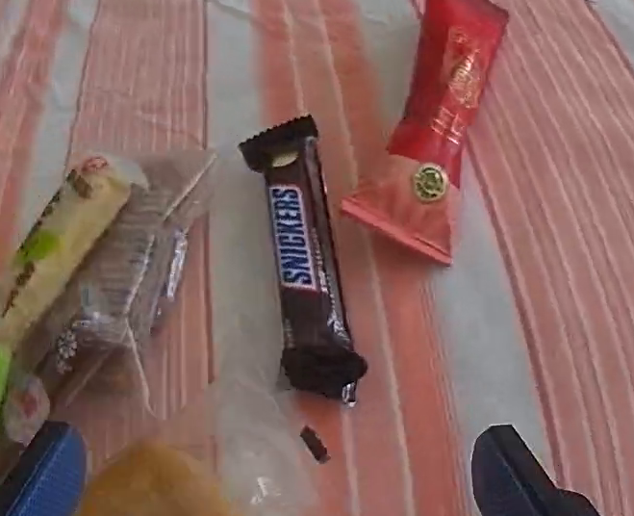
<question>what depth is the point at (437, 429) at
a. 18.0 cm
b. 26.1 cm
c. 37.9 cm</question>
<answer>a</answer>
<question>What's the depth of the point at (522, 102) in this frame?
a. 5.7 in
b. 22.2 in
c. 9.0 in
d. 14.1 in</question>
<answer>c</answer>
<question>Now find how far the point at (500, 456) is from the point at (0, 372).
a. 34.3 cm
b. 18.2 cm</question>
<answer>b</answer>
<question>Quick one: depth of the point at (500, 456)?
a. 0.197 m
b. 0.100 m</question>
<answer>b</answer>
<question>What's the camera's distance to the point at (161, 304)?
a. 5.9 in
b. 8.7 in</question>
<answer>b</answer>
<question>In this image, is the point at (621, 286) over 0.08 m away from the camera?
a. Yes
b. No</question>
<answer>a</answer>
